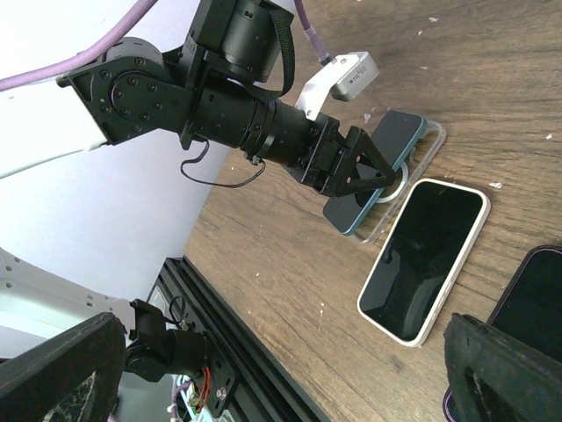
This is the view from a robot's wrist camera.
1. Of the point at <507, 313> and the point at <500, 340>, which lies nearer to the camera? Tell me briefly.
The point at <500, 340>, I think.
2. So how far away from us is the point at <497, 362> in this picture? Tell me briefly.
Looks like 2.8 inches.
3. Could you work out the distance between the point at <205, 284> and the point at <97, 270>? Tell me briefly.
Close to 10.3 inches.
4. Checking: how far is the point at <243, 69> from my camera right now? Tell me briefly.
Roughly 9.7 inches.
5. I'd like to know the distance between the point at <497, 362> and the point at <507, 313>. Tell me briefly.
About 8.7 inches, straight-line.
